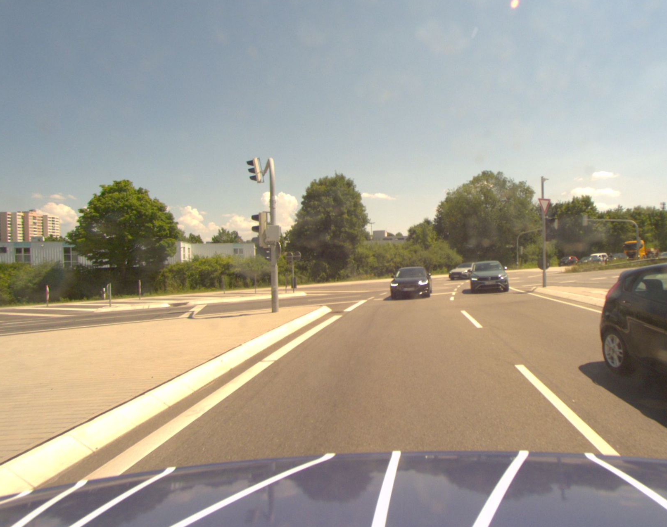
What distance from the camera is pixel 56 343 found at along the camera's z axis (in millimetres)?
10936

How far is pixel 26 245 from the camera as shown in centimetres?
6803

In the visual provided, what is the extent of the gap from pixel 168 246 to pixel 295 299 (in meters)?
23.7

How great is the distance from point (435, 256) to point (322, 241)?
612 inches

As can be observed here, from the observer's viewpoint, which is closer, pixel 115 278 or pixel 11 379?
pixel 11 379

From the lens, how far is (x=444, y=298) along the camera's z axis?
1617cm

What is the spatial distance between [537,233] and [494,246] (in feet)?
39.6

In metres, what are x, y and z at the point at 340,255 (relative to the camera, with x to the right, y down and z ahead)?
(1.37, -0.94, 47.73)

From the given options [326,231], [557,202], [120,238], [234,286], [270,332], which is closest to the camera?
[270,332]

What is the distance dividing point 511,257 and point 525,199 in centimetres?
946

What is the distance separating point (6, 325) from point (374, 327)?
1888cm

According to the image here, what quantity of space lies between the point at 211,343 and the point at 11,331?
13130 millimetres

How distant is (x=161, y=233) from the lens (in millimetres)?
40594

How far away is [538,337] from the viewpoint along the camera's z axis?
706cm

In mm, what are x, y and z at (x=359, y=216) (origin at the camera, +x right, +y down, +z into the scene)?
(3623, -5944, 47812)

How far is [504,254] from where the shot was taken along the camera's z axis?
56427mm

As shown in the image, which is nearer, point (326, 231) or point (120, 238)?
point (120, 238)

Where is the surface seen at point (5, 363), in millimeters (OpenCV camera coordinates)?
(-6258, 1955, 8610)

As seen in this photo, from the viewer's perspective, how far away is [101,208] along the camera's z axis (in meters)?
39.3

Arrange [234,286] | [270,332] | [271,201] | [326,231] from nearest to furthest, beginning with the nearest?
[270,332]
[271,201]
[234,286]
[326,231]

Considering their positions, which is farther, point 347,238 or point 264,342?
point 347,238

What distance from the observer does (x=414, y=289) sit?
17002mm

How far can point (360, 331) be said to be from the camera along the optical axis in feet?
30.6
